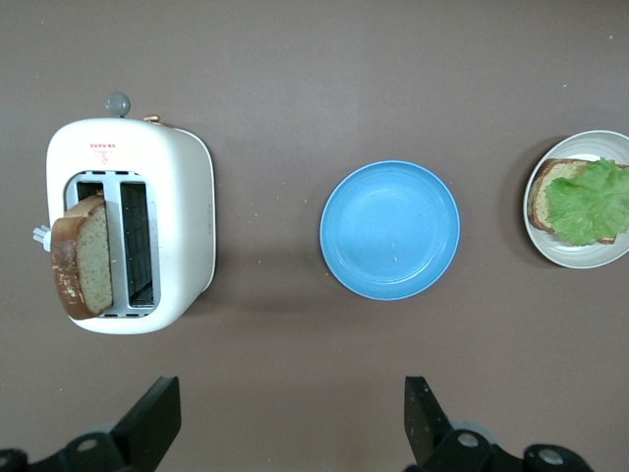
<question>Please estimate the fingertips' distance from the slice @ <80, 241>.</question>
<answer>Approx. 26.2 cm.</answer>
<question>Find the depth of the toaster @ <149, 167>.</question>
<answer>Approx. 36.9 cm.</answer>
<question>In the wrist image, what vertical offset does the toaster have from the end effector's pointing axis?</question>
<answer>Up by 11.4 cm.</answer>
<question>Left or right of the gripper: the toaster?</question>
<answer>Left.</answer>
